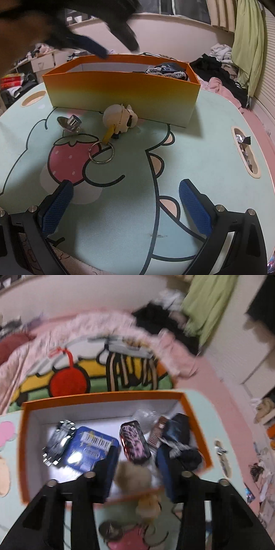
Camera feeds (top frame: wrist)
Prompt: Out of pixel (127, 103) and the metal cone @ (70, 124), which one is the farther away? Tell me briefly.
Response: Of pixel (127, 103) and the metal cone @ (70, 124), the more remote from the camera is pixel (127, 103).

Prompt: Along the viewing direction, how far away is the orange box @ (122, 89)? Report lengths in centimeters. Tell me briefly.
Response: Seen from the camera, the orange box @ (122, 89) lies at a depth of 15.5 cm.

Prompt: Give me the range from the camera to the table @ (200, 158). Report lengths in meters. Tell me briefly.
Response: The depth of the table @ (200, 158) is 0.140 m.

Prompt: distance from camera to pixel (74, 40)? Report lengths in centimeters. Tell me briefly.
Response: Along the camera's viewing axis, pixel (74, 40) is 11.5 cm out.

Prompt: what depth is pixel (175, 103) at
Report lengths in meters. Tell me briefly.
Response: From where the picture was taken, pixel (175, 103) is about 0.154 m away.

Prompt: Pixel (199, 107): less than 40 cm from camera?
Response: Yes

